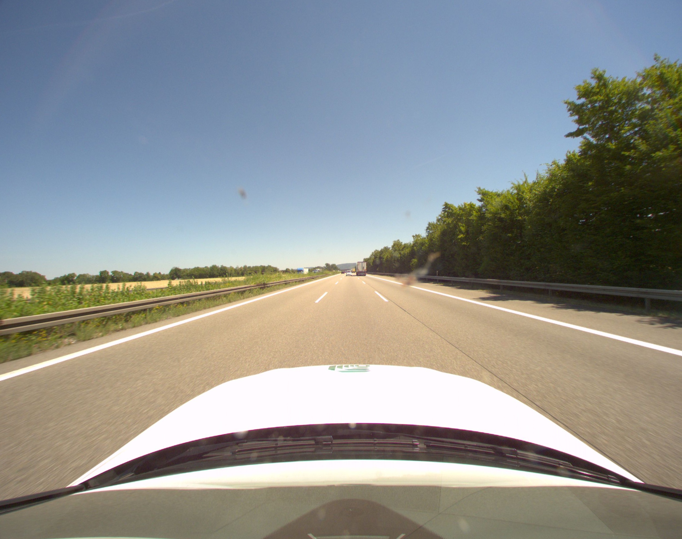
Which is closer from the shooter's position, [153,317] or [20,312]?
[20,312]

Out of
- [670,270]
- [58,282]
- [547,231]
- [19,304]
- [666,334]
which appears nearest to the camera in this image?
[666,334]

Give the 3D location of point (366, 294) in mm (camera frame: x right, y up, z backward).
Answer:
(1319, -1668, -16049)

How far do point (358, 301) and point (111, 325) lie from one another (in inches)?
348

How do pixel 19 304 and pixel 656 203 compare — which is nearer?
pixel 19 304

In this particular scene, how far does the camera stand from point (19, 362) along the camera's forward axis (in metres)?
4.59

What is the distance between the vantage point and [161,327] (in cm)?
724

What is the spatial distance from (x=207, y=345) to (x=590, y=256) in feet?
52.9

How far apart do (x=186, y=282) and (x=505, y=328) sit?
1377 centimetres

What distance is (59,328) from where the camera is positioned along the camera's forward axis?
589 centimetres

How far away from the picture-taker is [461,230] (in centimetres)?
2641

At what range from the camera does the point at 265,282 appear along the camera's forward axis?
2042 centimetres

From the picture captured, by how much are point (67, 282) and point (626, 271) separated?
64.9 ft

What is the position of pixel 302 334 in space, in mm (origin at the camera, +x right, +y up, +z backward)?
(-1075, -1623, -6325)

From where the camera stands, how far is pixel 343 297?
47.8 ft

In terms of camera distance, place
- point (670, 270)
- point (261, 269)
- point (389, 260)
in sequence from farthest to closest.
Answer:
point (389, 260)
point (261, 269)
point (670, 270)

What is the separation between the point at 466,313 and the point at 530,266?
1044 cm

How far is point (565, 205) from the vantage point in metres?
12.7

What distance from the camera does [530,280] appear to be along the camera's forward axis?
15.9 m

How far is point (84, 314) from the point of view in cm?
656

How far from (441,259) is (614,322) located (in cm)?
2453

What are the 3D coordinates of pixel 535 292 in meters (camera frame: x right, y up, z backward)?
(12.00, -1.51, -16.18)

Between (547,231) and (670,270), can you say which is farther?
(547,231)
